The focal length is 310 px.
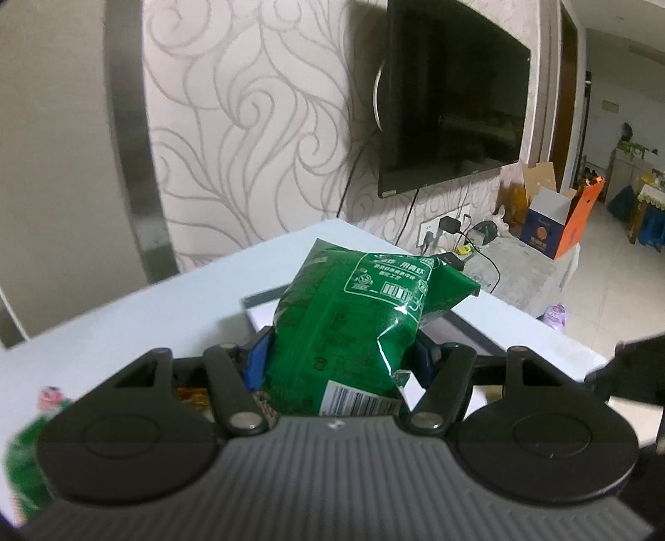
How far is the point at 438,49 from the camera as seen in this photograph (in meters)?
0.57

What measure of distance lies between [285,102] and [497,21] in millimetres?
997

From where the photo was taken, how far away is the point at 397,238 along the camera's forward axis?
0.92 metres

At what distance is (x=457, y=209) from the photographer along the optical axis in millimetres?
1091

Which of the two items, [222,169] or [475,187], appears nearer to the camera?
[222,169]

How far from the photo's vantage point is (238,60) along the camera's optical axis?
42.5 cm

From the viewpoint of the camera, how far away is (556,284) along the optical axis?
122.9 cm

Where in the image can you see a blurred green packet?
(25, 470)

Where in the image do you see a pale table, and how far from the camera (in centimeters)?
(146, 308), 34.1 centimeters

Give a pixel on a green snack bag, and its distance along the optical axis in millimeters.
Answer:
[353, 316], 103 millimeters

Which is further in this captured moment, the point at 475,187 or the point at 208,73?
the point at 475,187

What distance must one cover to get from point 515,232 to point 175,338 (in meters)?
1.48

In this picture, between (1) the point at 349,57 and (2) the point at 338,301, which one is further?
(1) the point at 349,57

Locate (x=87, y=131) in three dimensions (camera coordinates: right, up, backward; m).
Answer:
(-0.337, 0.171, -0.286)

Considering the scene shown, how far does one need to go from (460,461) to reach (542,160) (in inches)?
77.86

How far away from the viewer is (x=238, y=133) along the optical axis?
49.3 centimetres

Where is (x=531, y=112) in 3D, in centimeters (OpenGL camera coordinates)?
(107.0, 80.0, -129.8)

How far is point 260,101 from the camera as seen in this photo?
48.8 cm

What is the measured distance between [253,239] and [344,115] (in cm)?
32.6

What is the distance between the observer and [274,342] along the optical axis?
4.44 inches

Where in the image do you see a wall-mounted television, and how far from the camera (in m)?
(453, 96), 0.683 m
